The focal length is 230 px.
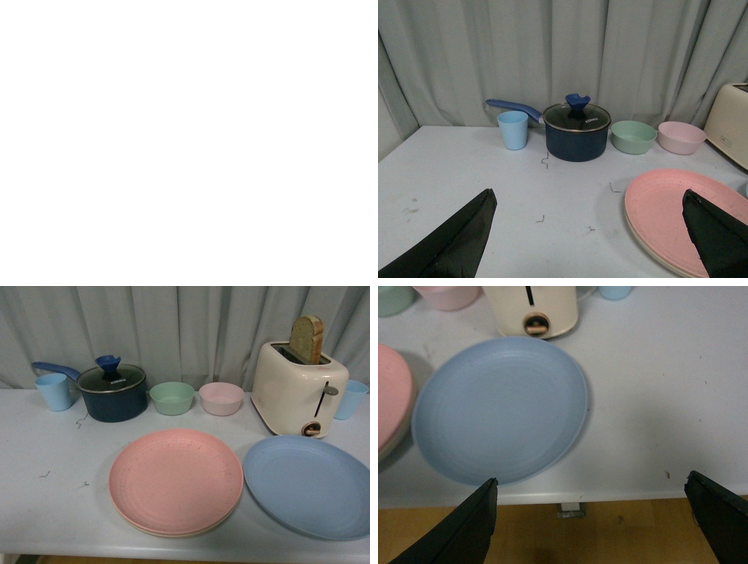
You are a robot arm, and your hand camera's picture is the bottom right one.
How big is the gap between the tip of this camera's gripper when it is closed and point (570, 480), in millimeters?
176

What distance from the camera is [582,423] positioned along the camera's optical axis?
28.8 cm

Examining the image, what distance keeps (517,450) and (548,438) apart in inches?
1.61

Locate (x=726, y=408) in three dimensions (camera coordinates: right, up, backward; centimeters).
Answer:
(21.9, 2.6, -30.5)

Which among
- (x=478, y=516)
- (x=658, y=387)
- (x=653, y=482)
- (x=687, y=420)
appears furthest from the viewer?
(x=658, y=387)

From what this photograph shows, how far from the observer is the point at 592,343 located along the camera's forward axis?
14.92 inches

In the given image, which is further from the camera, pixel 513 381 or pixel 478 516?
pixel 513 381

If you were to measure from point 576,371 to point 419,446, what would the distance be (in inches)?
8.76

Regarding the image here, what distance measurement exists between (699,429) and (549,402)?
0.20m

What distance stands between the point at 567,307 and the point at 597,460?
0.703 feet

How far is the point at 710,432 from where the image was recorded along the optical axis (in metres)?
0.29

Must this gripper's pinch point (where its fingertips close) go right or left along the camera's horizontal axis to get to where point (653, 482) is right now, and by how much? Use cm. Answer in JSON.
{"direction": "right", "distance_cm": 9.7}

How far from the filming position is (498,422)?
1.032ft

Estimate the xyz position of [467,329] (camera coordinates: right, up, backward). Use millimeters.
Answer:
(-176, 182, -421)

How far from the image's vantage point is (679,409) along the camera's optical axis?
0.31m

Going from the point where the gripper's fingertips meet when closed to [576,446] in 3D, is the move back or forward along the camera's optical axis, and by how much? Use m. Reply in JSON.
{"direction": "forward", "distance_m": 0.192}

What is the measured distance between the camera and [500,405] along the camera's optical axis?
0.33 m

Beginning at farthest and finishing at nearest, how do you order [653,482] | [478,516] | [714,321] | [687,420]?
[714,321] > [687,420] > [653,482] > [478,516]

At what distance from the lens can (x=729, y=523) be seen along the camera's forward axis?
76 millimetres

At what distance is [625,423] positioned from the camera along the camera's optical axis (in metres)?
0.30

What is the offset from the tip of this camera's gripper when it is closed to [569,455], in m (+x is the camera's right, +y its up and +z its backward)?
(-0.001, -0.012, -0.186)

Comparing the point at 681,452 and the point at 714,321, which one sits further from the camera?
the point at 714,321

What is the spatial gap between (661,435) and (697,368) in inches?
5.29

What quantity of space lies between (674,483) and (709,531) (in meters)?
0.19

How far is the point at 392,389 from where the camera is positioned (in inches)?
13.79

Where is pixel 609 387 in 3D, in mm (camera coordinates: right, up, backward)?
(67, 59, -333)

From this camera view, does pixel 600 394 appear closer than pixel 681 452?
No
